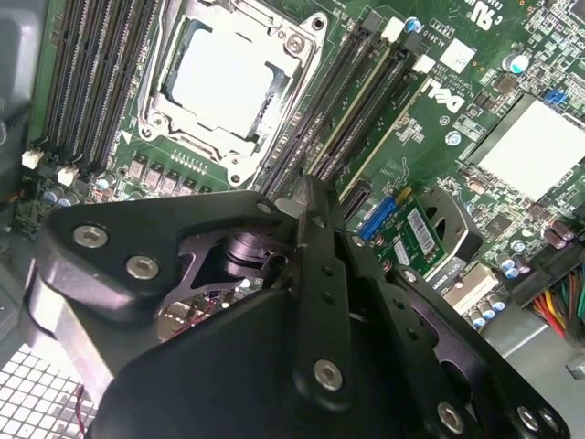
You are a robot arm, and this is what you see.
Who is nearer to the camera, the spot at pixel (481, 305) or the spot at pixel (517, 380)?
The spot at pixel (517, 380) is in front.
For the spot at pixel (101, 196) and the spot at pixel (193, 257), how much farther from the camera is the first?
Just about 5.1in.
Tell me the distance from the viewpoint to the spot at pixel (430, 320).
Roughly 4.4in from the viewpoint.
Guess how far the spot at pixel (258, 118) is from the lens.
7.5in, roughly.
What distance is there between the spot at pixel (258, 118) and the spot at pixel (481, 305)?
I get 7.9in.
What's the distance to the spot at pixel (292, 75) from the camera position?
Roughly 7.1in from the viewpoint.
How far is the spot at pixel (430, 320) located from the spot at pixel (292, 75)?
Looks like 5.1in.
